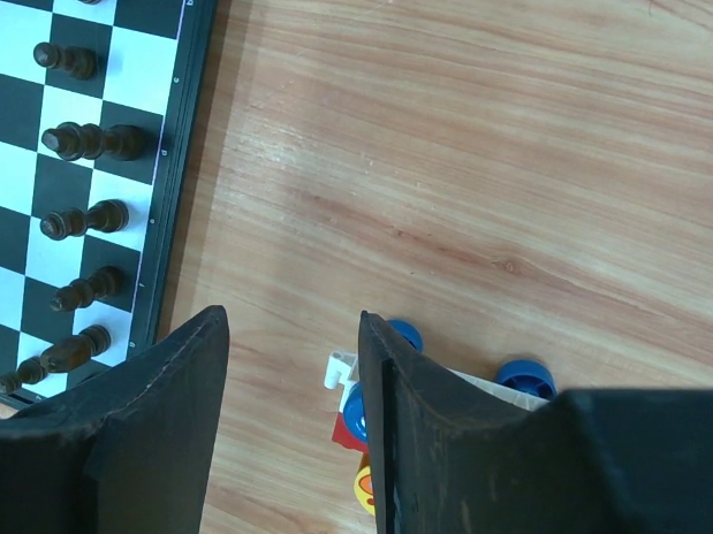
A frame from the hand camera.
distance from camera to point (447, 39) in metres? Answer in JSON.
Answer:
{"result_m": 0.227}
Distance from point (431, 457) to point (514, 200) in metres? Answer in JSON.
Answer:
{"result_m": 0.200}
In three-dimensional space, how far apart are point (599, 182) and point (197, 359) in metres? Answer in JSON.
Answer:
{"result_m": 0.197}
